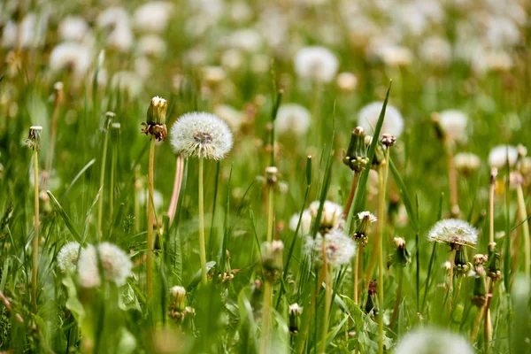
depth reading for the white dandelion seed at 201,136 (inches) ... 25
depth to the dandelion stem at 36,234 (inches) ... 23
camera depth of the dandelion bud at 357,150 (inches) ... 24
